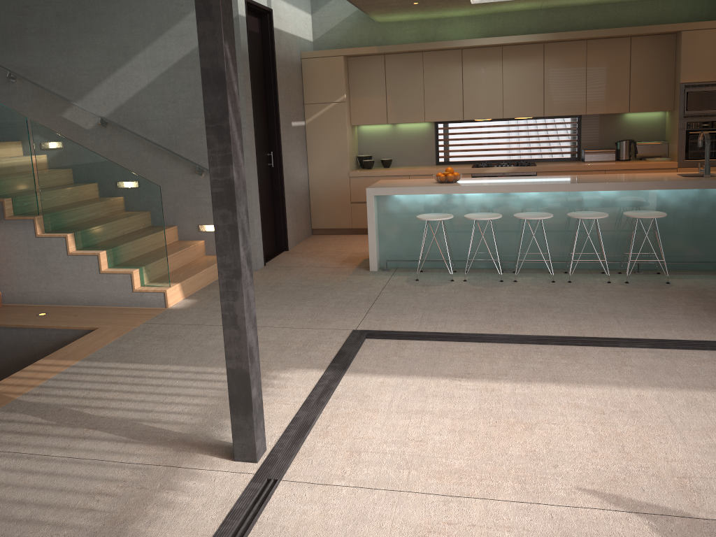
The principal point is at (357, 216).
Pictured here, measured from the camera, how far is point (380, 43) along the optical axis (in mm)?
8849

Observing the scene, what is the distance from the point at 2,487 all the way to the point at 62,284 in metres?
3.24

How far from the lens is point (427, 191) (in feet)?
20.9

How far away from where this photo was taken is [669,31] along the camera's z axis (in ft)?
24.5

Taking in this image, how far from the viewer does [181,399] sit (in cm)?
374

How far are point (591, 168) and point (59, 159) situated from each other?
242 inches

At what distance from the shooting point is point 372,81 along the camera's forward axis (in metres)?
8.57

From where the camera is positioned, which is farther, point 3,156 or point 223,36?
point 3,156

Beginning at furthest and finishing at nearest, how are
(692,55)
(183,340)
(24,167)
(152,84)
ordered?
(692,55), (152,84), (24,167), (183,340)

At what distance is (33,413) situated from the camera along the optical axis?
3650 mm

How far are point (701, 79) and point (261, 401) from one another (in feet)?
22.6

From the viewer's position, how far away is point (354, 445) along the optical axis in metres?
3.16

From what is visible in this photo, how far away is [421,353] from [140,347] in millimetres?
2106

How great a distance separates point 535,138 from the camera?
8.73 m

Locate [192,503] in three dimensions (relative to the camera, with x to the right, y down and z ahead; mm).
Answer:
(-723, 1255, 2700)

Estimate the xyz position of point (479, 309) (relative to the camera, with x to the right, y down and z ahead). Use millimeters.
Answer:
(1016, 777, 5176)

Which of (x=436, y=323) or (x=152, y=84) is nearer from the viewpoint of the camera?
(x=436, y=323)

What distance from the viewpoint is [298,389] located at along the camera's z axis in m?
3.81

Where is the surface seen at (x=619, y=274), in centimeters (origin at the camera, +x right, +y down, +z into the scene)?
(256, 56, 604)

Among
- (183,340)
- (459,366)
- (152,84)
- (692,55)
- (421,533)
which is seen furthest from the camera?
(692,55)

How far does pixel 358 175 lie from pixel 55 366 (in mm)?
5010

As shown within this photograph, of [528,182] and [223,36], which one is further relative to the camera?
[528,182]

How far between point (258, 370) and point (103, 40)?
530 centimetres
